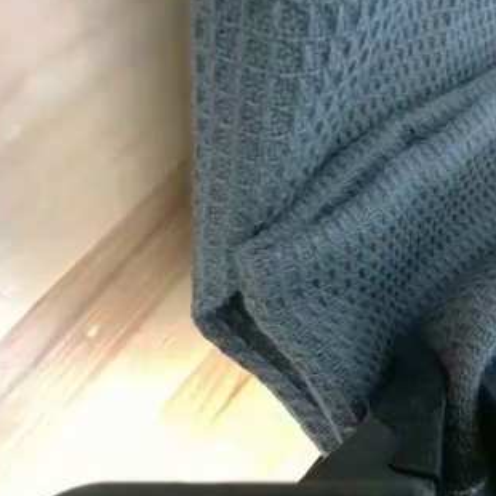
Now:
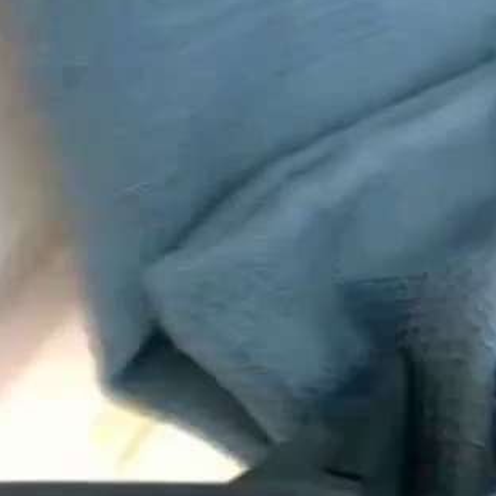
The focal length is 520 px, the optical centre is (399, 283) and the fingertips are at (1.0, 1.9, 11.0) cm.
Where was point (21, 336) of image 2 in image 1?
[150, 281]
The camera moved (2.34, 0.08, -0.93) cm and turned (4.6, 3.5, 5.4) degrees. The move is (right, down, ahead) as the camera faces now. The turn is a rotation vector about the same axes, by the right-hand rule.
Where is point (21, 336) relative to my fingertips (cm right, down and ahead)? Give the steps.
In image 1: (150, 281)
Lens distortion: small
With the camera's turn undone = (150, 281) rotated by (-4.6, -3.5, -5.4) degrees = (111, 349)
Disparity in x = 111 - 21 = 90 px
Pixels from centre = 111 - 399 = -288 px
Depth = (focal length × move right - pixels from centre × move ahead) / disparity = (520 × 2.34 - (-288) × (-0.93)) / 90 = (1216.8 - 267.84) / 90 = 948.96 / 90 = 10.5 cm
Right of the camera = (x - centre x) × depth / focal length = (21 - 399) × 10.5 / 520 = -7.6 cm
Down from the camera = (y - centre y) × depth / focal length = (336 - 283) × 10.5 / 520 = 1.1 cm
Offset = (right, down, depth) - fingertips = (-7.6, 1.1, 10.5) - (1.0, 1.9, 11.0) = (-8.6, -0.8, -0.5) cm
Between the fingers? no
